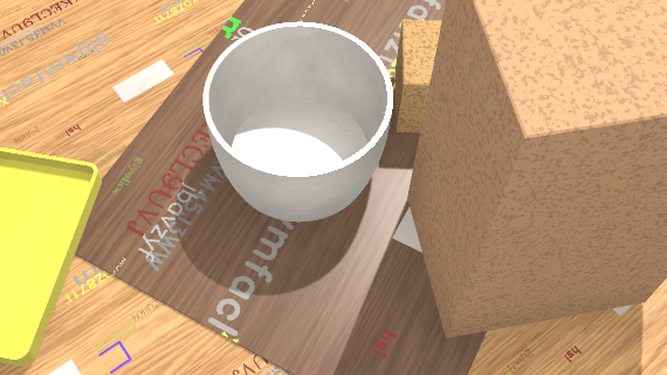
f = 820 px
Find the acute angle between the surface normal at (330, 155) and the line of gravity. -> 0 degrees
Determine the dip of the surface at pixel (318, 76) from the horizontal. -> 81 degrees
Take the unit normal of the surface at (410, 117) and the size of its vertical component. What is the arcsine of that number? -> 0 degrees
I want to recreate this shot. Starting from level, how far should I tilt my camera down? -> 60 degrees
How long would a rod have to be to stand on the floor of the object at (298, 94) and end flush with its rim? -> 6.4 cm
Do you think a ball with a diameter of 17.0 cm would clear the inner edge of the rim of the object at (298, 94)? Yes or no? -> no
